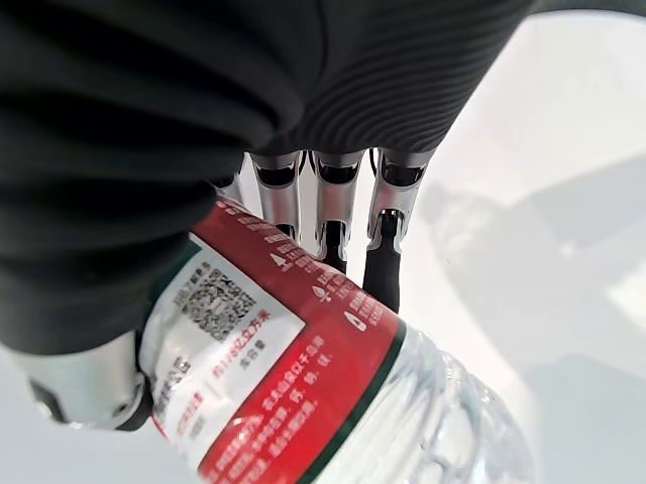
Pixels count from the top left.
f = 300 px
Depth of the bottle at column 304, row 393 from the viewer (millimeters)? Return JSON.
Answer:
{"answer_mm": 69}
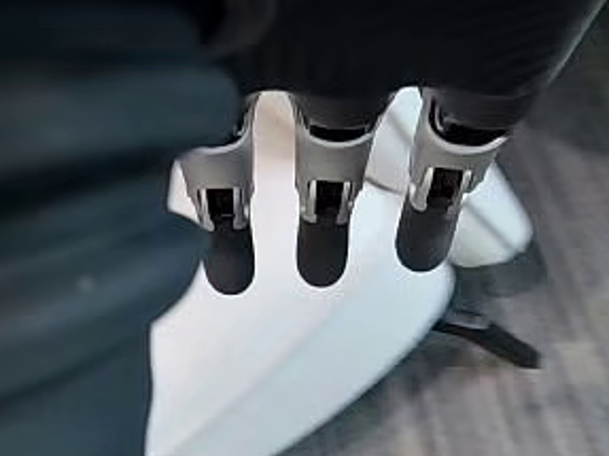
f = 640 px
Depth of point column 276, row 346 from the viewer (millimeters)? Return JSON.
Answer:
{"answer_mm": 469}
